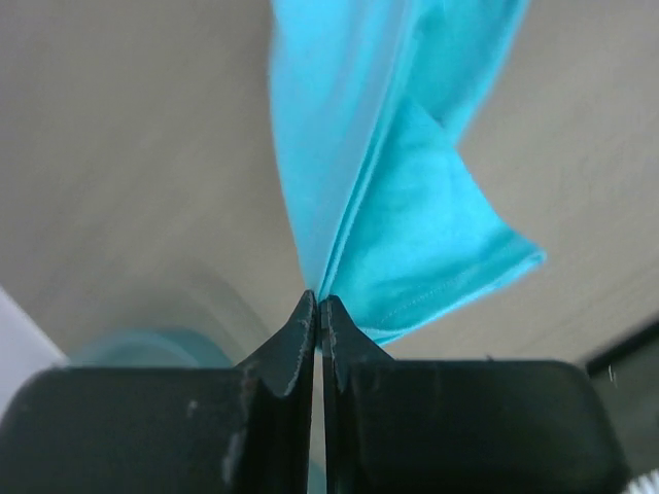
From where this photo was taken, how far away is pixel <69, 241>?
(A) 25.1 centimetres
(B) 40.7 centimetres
(B)
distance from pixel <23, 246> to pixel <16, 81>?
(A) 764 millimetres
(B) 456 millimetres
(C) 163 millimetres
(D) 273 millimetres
(C)
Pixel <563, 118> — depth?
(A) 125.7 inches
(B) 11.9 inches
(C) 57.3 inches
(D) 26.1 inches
(B)
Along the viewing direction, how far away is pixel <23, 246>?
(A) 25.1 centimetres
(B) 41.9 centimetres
(B)
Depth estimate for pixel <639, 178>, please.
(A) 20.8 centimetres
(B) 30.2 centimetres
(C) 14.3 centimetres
(B)
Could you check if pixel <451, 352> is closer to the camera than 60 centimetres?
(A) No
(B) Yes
(B)
